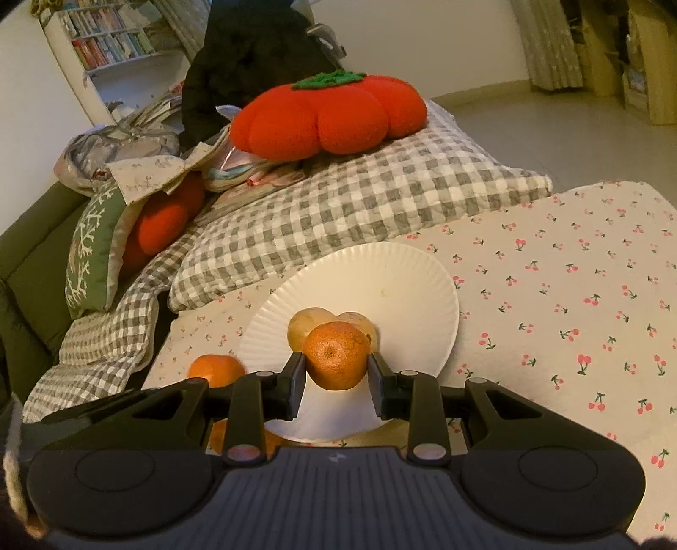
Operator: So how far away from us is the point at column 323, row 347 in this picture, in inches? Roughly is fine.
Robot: 6 in
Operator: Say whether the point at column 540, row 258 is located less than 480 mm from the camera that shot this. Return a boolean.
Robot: true
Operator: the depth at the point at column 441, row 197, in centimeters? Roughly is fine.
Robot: 35 cm
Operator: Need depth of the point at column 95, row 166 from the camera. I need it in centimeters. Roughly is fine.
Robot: 75 cm
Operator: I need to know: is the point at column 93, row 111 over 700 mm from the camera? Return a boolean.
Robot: true
